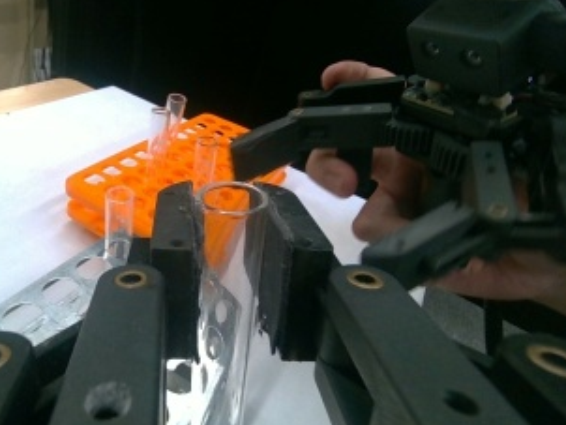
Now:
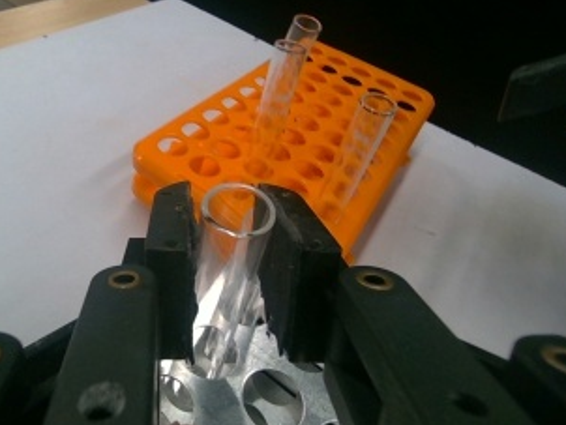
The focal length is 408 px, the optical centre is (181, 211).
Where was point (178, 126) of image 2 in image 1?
[101, 168]
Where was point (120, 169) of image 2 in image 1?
[60, 201]
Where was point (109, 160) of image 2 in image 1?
[53, 196]
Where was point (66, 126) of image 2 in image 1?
[22, 174]
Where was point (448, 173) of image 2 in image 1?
[312, 205]
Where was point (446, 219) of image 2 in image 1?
hidden
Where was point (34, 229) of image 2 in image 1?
out of view
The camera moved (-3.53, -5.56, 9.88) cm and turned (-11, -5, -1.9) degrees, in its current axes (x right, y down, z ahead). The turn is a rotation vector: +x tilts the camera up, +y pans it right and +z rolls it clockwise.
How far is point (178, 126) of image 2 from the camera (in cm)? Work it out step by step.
Match in image 1: (101, 168)
Lens distortion: small
With the camera's turn undone = (101, 168) rotated by (11, 5, 1.9) degrees = (138, 85)
Disparity in y = 85 - 126 = -41 px
Pixels from centre = 85 - 211 = -126 px
Depth = (focal length · move down - pixels from centre · move ahead) / disparity = (408 · (-5.56) - (-126) · 9.88) / (-41) = (-2268.48 - (-1244.88)) / (-41) = -1023.6 / (-41) = 25.0 cm
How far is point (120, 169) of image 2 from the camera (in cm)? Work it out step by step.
Match in image 1: (60, 201)
Lens distortion: small
With the camera's turn undone = (60, 201) rotated by (11, 5, 1.9) degrees = (97, 119)
Disparity in y = 119 - 169 = -50 px
Pixels from centre = 119 - 211 = -92 px
Depth = (focal length · move down - pixels from centre · move ahead) / disparity = (408 · (-5.56) - (-92) · 9.88) / (-50) = (-2268.48 - (-908.96)) / (-50) = -1359.52 / (-50) = 27.2 cm
